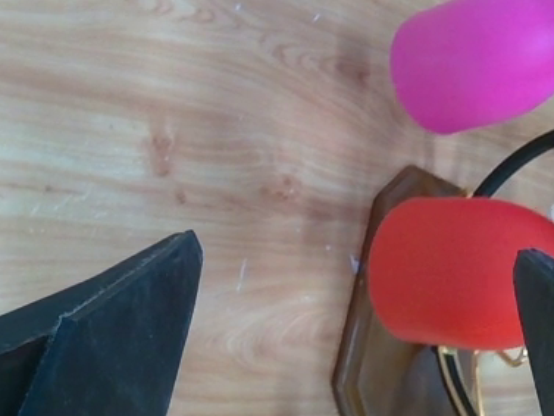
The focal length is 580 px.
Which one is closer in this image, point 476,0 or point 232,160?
point 476,0

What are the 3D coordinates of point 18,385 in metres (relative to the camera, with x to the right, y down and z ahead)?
(-0.032, 0.022, 0.078)

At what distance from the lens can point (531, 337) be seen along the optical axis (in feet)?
0.415

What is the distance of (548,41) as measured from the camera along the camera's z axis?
0.273 m

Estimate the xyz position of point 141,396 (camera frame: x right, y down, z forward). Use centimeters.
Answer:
(-2.6, 3.7, 11.9)

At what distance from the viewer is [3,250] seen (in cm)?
33.2

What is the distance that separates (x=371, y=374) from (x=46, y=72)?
29.7cm

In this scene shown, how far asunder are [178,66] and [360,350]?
9.37 inches

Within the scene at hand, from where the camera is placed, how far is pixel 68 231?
1.139 ft

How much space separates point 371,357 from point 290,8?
26.7cm

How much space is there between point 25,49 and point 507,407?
1.572ft

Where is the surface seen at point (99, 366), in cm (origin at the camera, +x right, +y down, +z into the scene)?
(-2.9, 2.6, 10.0)

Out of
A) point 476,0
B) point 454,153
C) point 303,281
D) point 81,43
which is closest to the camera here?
point 476,0

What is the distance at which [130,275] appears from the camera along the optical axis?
115 millimetres

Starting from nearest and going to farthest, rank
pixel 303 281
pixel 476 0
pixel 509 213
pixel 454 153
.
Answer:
pixel 509 213 < pixel 476 0 < pixel 303 281 < pixel 454 153

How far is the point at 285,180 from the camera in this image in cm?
41.4

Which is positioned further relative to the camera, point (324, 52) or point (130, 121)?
point (324, 52)

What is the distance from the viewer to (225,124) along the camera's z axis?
1.293ft

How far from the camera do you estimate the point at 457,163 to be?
1.625 feet

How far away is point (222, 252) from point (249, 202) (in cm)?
3.8

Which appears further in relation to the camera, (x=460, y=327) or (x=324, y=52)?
(x=324, y=52)

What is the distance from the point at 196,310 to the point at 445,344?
0.536ft

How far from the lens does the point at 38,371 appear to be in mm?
82
